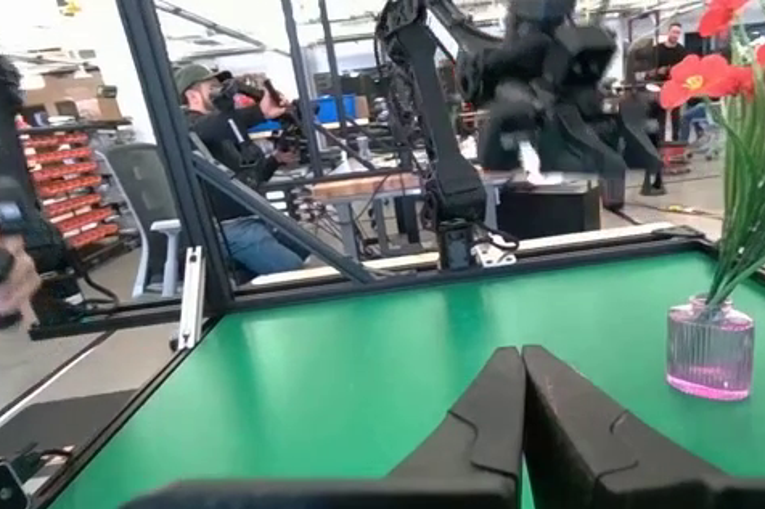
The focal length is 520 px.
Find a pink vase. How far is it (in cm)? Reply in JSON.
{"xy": [709, 329], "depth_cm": 41.6}
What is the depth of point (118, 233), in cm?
491.2
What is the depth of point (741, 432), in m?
0.39
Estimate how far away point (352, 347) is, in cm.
62.1
